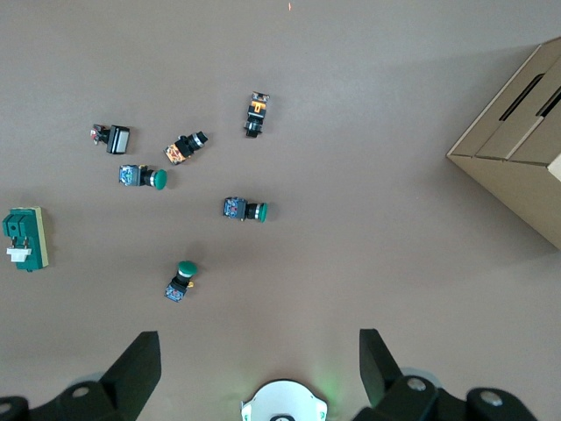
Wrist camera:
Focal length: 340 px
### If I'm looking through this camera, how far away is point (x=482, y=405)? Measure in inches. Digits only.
3.6

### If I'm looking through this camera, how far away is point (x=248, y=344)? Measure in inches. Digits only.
28.4

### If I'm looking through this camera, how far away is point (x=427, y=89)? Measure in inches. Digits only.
23.8

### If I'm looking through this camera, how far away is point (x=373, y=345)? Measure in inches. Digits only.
5.1

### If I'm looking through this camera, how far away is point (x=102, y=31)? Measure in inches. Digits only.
23.2

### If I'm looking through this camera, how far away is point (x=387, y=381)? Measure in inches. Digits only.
4.5

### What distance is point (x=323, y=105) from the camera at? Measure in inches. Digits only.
24.2

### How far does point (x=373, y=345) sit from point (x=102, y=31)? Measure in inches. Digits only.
27.0

